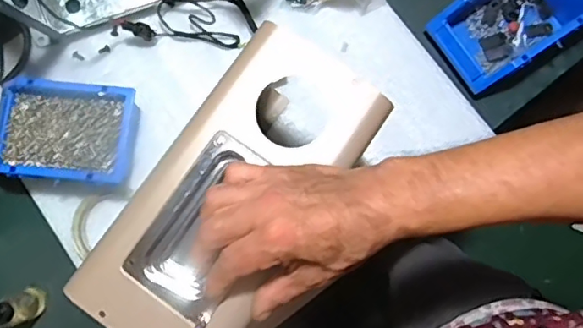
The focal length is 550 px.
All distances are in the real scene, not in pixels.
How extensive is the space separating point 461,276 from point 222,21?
464 millimetres

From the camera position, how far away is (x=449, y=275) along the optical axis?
769mm

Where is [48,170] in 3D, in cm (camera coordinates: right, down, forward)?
(-28.6, 0.5, 64.8)

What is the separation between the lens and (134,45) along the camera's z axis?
28.48 inches

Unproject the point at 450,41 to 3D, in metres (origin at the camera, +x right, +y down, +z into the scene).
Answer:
(0.209, -0.163, 0.711)

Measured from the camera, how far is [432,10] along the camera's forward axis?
0.756 meters

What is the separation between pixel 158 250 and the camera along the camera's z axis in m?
0.451

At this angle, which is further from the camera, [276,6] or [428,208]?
[276,6]

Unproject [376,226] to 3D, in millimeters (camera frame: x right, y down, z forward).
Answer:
(60, 42, 397)

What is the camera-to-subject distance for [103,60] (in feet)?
2.374

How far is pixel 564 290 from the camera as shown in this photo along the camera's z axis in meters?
1.379

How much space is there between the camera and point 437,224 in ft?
1.297

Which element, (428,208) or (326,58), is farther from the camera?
(326,58)

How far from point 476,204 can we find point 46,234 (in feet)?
1.781

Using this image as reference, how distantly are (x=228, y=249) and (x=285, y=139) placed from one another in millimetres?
338

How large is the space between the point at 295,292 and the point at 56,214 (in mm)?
416

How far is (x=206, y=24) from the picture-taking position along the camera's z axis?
2.360 feet

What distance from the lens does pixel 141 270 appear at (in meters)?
0.445

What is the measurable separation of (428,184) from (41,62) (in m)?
0.563

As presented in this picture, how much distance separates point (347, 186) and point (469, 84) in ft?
1.275

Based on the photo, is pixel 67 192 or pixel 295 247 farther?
pixel 67 192
